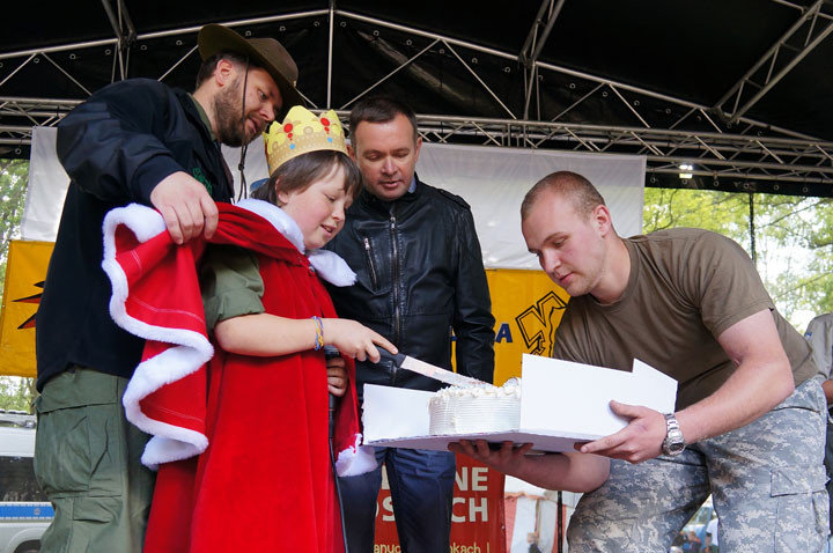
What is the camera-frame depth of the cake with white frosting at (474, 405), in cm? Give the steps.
Opposite edges: (429, 415), (520, 403)
Actual size parallel to the image plane: about 19.3 cm
Size in the image = sqrt((520 - 429)^2 + (415 - 403)^2) = 92 px
Focal length: about 770 px
Distance = focal length * actual size / size in the image = 770 * 19.3 / 92 = 161.5 cm
